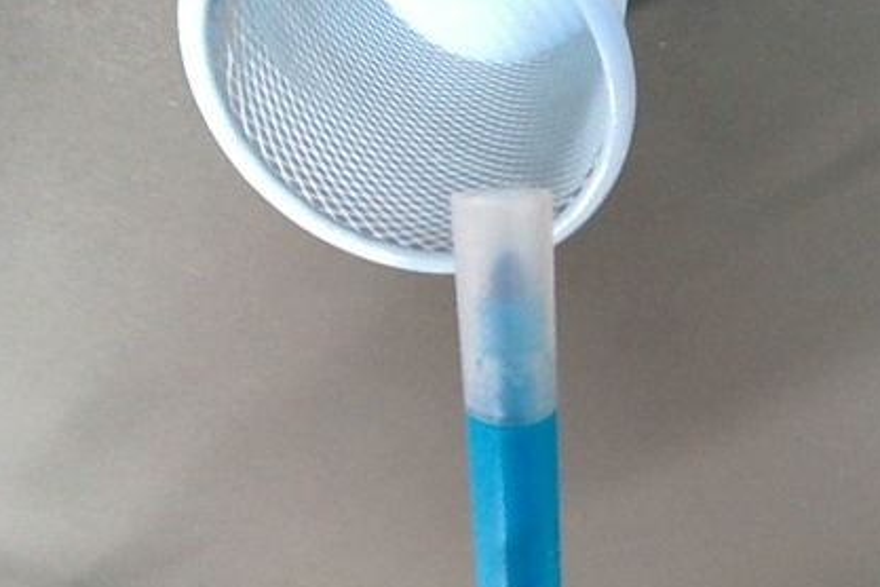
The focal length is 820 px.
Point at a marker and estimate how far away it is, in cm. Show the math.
Location: (513, 503)
Endpoints: (474, 529), (560, 524)
Size in the image = √((560 − 474)² + (529 − 524)²) = 86 px
Physical size ≈ 1.5 cm
Depth = focal length × physical size ÷ size in the image = 820 × 1.5 ÷ 86 = 14.3 cm
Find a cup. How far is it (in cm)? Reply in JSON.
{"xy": [406, 74], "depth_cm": 22.6}
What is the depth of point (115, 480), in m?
0.48
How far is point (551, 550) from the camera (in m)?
0.14
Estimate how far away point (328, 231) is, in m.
0.19
